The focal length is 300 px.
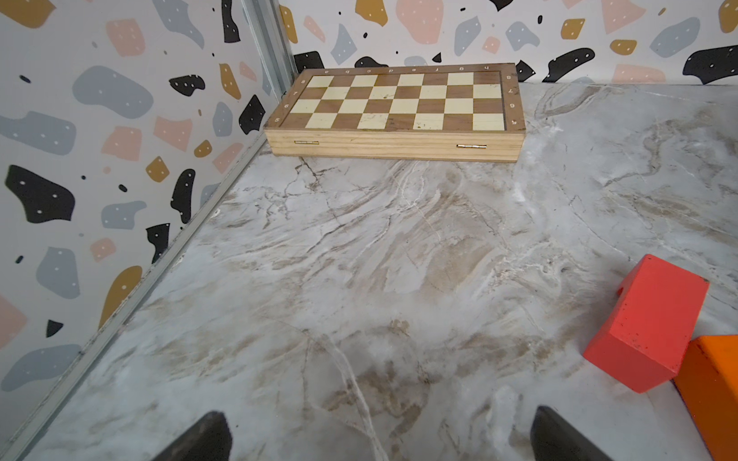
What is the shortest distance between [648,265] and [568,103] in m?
0.232

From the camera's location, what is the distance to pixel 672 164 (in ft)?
0.816

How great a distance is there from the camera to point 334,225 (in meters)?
0.252

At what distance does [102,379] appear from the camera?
191 millimetres

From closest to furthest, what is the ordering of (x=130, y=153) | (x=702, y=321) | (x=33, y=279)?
(x=702, y=321) → (x=33, y=279) → (x=130, y=153)

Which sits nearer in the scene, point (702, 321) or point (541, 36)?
point (702, 321)

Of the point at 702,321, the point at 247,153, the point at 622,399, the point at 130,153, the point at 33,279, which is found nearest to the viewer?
the point at 622,399

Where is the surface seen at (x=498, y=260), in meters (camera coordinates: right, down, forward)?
(0.092, 0.020, 0.209)

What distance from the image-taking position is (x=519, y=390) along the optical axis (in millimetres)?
153

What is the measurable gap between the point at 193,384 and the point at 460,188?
235mm

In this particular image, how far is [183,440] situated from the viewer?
0.253 feet

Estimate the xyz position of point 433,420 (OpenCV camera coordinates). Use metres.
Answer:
(0.034, 0.093, 0.150)

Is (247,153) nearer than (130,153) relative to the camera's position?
No

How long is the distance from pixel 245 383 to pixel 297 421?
4.0 centimetres

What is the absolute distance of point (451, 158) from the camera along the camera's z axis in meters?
0.283

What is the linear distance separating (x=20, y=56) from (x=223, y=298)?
0.647 feet

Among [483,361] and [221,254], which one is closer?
[483,361]

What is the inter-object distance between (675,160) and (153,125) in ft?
1.560

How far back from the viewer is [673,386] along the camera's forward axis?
144mm

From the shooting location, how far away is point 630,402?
5.60 inches

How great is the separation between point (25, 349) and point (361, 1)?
1.486 ft

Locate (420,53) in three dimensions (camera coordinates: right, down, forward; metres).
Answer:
(0.069, -0.216, 0.413)

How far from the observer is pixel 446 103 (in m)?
0.294
